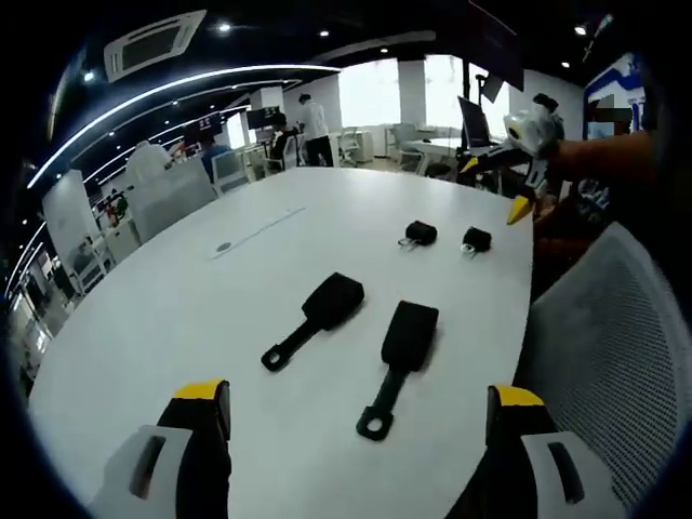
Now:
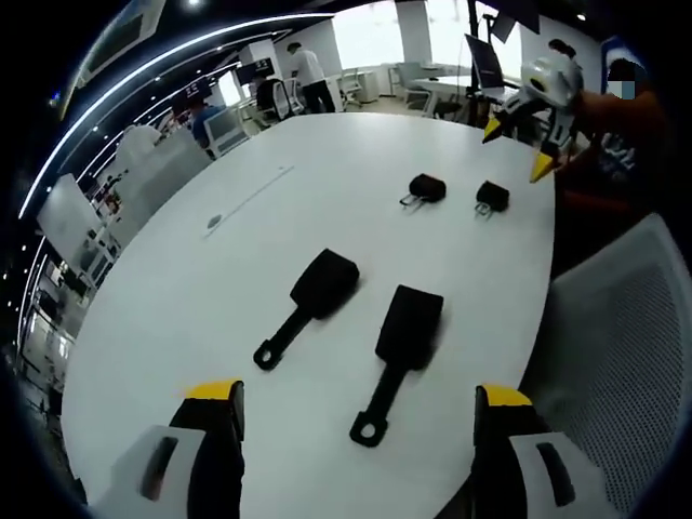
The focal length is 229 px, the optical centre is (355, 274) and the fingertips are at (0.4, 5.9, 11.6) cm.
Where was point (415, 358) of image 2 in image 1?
[416, 361]
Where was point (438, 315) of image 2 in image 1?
[434, 325]
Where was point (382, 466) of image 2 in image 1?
[388, 459]
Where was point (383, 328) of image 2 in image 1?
[387, 334]
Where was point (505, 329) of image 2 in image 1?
[493, 340]
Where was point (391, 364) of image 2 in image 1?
[394, 366]
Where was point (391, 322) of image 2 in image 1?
[394, 330]
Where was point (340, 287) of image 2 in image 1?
[346, 304]
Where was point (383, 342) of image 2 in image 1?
[387, 346]
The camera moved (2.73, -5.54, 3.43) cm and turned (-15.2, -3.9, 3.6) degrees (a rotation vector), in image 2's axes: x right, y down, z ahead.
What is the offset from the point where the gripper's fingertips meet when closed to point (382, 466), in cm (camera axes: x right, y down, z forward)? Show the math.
Match in image 1: (388, 459)
Lens distortion: too large to triangulate
Depth ≈ 15.4 cm
Right of the camera ≈ 2.4 cm
Down from the camera ≈ 17.5 cm
From the fingertips = (right, down, depth) - fingertips = (2.4, 17.5, 15.4) - (0.4, 5.9, 11.6) = (2.0, 11.6, 3.8) cm
Between the fingers? no
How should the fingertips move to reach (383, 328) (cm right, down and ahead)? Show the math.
Match in image 1: (387, 334)
Lens distortion: small
Corrected for the turn = (387, 334) rotated by (15.2, 3.9, -3.6) degrees = (404, 270)
Disparity in y = 270 - 328 = -58 px
Pixels from centre = 270 - 274 = -4 px
Depth = (focal length × move down - pixels from centre × move ahead) / disparity = (229 × (-5.54) - (-4) × 3.43) / (-58) = (-1268.66 - (-13.72)) / (-58) = -1254.94 / (-58) = 21.6 cm
Right of the camera = (x - centre x) × depth / focal length = (383 - 355) × 21.6 / 229 = 2.6 cm
Down from the camera = (y - centre y) × depth / focal length = (328 - 274) × 21.6 / 229 = 5.1 cm
From the fingertips = (right, down, depth) - fingertips = (2.6, 5.1, 21.6) - (0.4, 5.9, 11.6) = (2.2, -0.8, 10.0) cm
Between the fingers? no
